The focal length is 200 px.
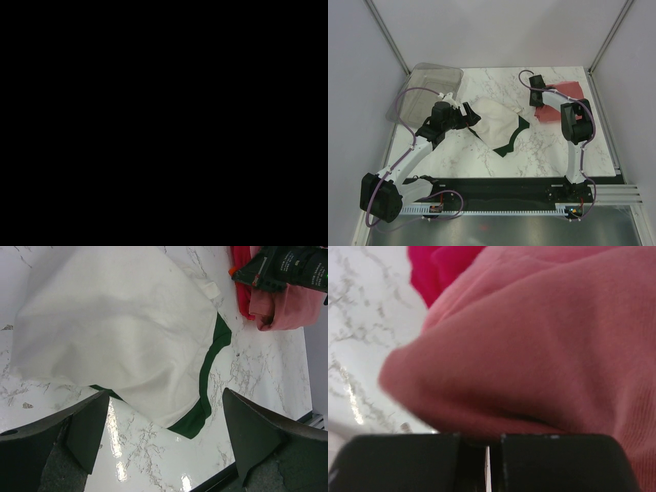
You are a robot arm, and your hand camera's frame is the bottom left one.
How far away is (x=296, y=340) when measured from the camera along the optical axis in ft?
2.024

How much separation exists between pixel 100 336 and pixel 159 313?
4.15 inches

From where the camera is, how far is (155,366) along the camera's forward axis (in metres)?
0.251

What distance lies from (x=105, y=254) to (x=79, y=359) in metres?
0.135

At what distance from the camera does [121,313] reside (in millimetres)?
231

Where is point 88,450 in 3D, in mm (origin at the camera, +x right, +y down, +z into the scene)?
(-44, 45, 111)

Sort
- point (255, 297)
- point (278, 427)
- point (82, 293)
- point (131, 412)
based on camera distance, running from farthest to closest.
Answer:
point (255, 297)
point (131, 412)
point (82, 293)
point (278, 427)

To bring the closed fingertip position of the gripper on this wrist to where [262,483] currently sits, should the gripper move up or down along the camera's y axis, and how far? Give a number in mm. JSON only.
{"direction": "down", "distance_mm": 32}

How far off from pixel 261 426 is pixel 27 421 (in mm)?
253

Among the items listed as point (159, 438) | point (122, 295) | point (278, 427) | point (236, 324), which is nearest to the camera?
point (278, 427)

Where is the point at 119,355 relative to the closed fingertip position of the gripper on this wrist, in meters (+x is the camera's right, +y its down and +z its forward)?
(-0.050, -0.034, 0.072)

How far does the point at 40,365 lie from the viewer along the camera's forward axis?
7.96 inches

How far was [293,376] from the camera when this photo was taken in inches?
23.37

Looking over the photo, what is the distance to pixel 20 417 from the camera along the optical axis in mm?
229

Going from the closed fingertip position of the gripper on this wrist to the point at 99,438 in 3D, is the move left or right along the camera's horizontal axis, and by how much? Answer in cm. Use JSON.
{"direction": "left", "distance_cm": 4.2}

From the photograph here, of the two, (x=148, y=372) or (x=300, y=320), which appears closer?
(x=148, y=372)

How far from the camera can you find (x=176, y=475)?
34.8 cm

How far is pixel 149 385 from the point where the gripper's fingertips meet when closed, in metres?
0.120

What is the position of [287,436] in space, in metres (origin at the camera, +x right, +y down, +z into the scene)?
(0.042, 0.024, 0.070)

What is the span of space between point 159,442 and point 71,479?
251 millimetres

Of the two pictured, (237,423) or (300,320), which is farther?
(300,320)

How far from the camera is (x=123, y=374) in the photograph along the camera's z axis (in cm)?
22.9

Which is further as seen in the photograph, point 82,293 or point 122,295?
point 122,295

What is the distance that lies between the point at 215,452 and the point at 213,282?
1.078ft

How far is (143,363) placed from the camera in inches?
9.52

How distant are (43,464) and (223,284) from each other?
0.455 m

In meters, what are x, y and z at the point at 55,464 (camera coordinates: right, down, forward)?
(-0.044, 0.038, 0.079)
